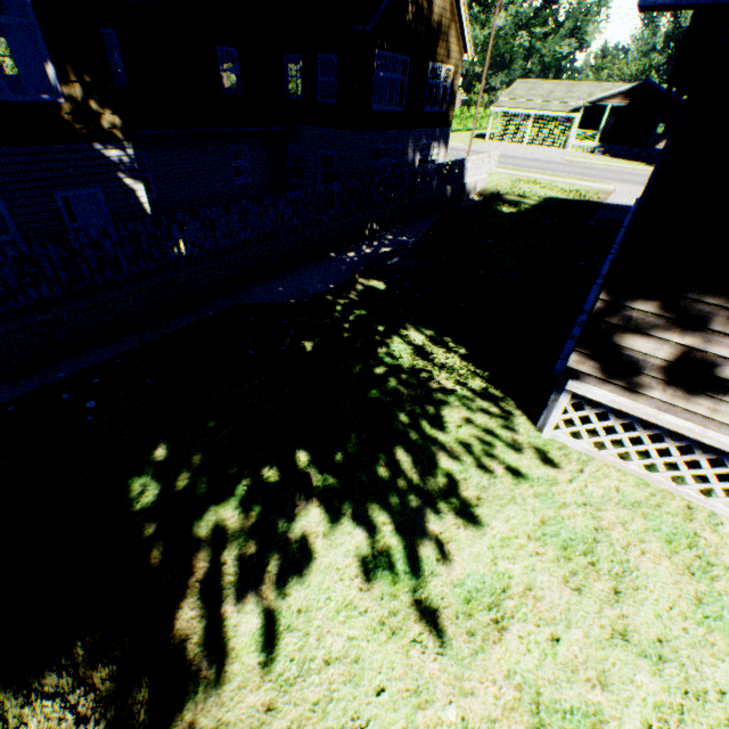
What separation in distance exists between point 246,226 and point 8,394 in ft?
21.7

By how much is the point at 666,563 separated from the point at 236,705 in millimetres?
4412

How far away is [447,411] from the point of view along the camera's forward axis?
5.62 m

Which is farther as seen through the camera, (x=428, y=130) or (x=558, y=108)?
(x=558, y=108)

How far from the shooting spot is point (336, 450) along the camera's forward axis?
488 centimetres

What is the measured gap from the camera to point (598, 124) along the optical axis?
43.2 meters

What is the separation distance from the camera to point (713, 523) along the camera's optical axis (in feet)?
14.2

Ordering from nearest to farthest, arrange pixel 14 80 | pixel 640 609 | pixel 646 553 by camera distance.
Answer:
pixel 640 609, pixel 646 553, pixel 14 80

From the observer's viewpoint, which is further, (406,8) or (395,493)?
(406,8)

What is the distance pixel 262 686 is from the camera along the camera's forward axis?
2.92 m

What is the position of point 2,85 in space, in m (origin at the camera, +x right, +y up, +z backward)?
(-7.26, 5.59, -7.31)

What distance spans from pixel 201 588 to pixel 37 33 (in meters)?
11.0

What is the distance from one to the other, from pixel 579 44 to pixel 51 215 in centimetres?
10375

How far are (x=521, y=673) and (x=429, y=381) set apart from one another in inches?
153

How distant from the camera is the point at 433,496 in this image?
14.5ft

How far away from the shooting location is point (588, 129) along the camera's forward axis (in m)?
43.9

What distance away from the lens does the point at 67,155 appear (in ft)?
27.9

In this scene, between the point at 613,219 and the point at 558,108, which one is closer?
the point at 613,219

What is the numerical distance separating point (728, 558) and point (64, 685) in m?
6.03

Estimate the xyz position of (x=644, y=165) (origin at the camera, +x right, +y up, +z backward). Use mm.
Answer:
(26588, 18898, -34656)

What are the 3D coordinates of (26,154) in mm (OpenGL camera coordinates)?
(-7347, 4572, -7930)

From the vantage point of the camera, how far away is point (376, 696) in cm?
291

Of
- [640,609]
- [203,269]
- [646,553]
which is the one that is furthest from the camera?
[203,269]
